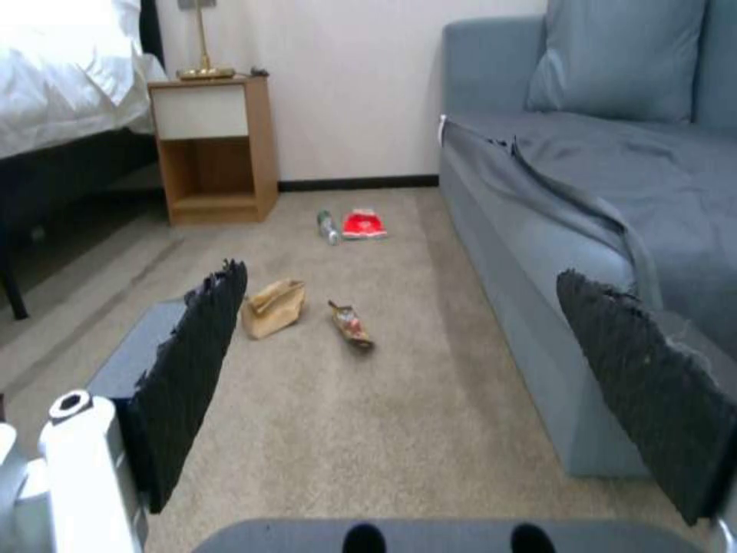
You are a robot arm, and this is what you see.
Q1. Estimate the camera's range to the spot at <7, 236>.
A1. 96.7 centimeters

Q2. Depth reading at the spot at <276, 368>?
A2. 82.3 centimeters

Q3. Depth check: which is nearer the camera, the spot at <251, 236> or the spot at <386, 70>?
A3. the spot at <251, 236>

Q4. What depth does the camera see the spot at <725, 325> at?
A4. 43.6 centimeters

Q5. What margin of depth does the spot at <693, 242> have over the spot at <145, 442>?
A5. 35.8 centimeters

